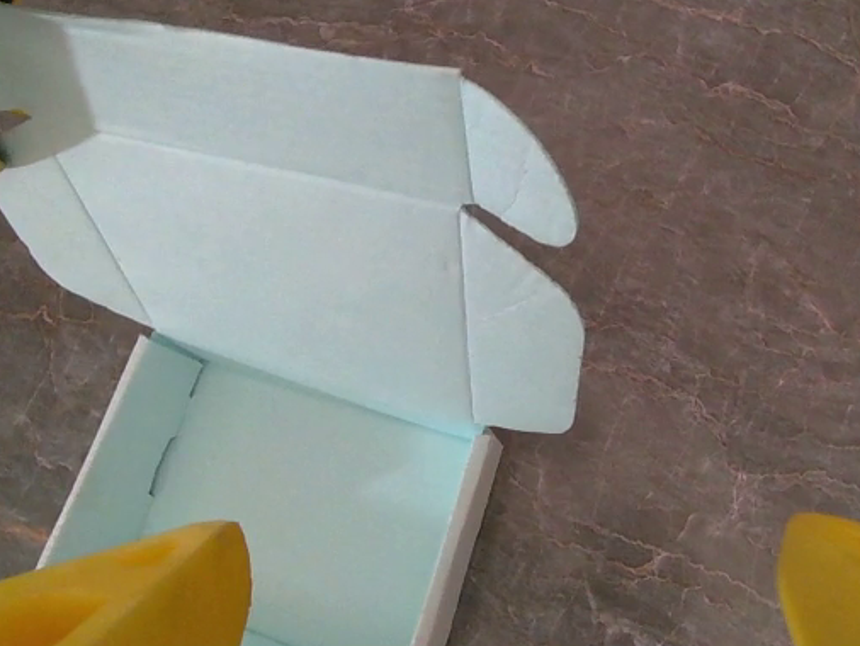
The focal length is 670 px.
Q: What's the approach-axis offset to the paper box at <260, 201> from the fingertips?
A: Something like 11.7 cm.
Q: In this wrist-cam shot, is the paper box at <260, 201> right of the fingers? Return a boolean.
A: false
